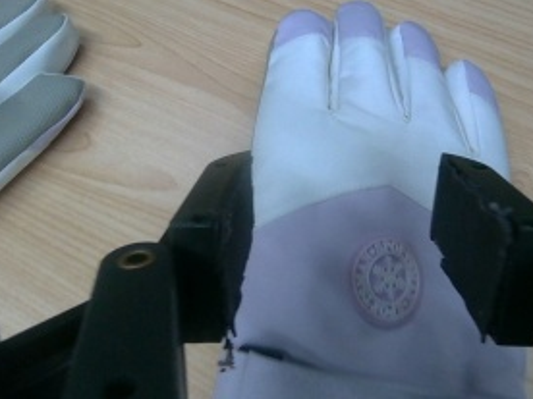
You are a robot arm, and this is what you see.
With the camera held level facing south, which way from centre lies the round logo at 387,284, west or east?

West.

Compared with panning right, does panning the camera left carry more or less chance of the round logo at 387,284 blocking the middle of the view?

Less.

Were the photo reflected across its vertical midline, where would the white glove at 377,130 end up, left or right?

Left.

To move the white glove at 377,130 toward the frame edge it is already nearest, should the wrist yaw left or right?

Left.

